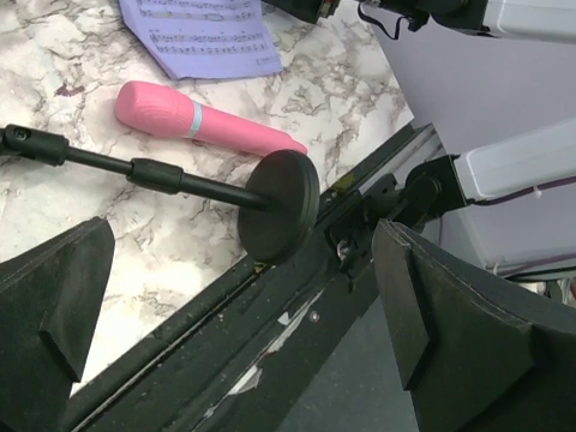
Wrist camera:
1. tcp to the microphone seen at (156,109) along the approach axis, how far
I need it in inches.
8.5 in
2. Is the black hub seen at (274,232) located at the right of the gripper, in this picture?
yes
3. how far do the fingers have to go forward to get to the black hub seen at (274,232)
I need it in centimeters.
14.7 cm
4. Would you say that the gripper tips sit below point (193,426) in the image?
no
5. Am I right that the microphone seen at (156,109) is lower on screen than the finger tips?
no
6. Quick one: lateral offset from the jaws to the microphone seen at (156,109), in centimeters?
left by 8.3 cm
